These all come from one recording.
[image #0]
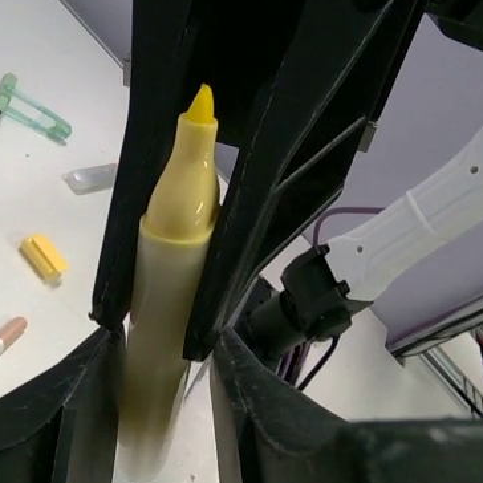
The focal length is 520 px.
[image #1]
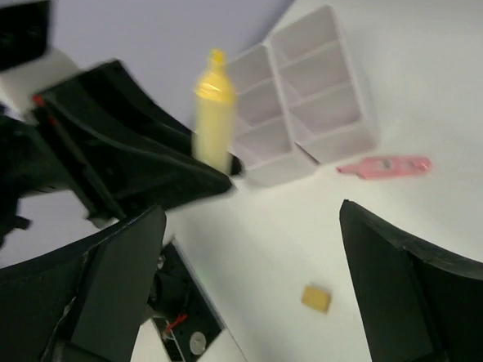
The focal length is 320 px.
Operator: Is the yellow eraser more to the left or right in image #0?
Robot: Left.
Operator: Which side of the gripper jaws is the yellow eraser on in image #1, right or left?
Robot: Right.
